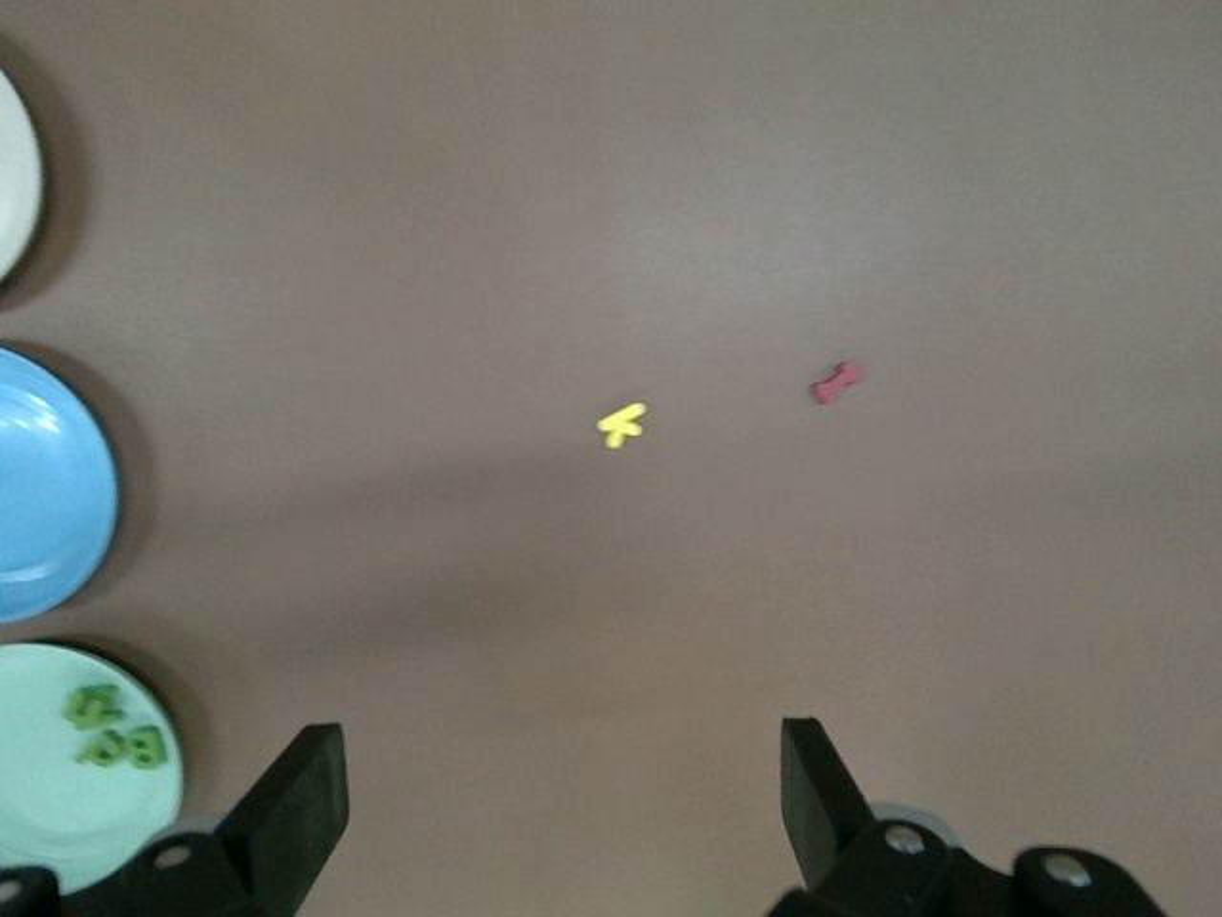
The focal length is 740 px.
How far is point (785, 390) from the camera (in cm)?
53.3
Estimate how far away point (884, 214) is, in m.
0.52
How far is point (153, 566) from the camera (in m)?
0.54
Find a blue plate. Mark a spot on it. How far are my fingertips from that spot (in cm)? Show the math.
Where the fingertips would meet: at (566, 730), depth ≈ 16.4 cm
Blue plate: at (58, 467), depth ≈ 52.2 cm
Forward = object depth - fingertip depth = 52.2 - 16.4 = 35.8 cm
Right of the fingertips ≈ -38.6 cm
Down from the fingertips ≈ -5.6 cm
Straight-line distance = √(forward² + right² + down²) = √(35.8² + (-38.6)² + (-5.6)²) = 52.9 cm
